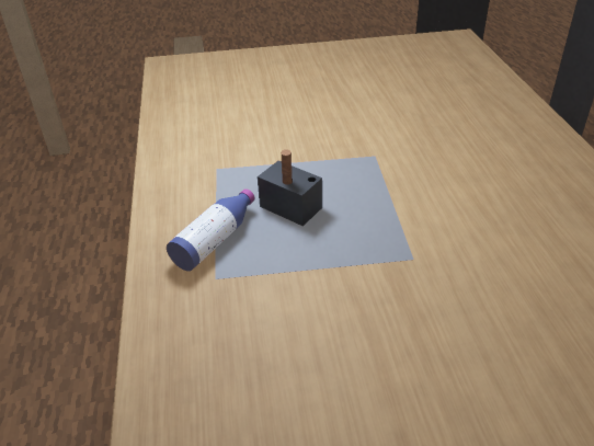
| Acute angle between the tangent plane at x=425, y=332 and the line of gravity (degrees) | 90 |
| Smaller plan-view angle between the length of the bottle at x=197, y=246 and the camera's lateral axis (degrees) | 57 |
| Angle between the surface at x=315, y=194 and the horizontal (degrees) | 90 |
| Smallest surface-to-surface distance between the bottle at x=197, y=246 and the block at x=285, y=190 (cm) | 1.2 |
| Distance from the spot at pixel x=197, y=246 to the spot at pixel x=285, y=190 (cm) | 19.2 |
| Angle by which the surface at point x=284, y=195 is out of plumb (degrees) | 1 |
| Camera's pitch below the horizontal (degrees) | 41 |
